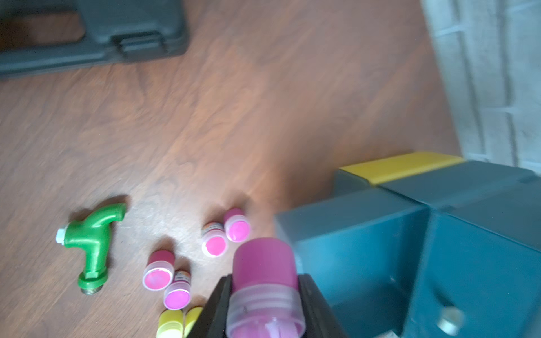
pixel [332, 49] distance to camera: 0.271 m.
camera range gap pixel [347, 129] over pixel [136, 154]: 0.092 m.
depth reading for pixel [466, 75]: 0.349 m.
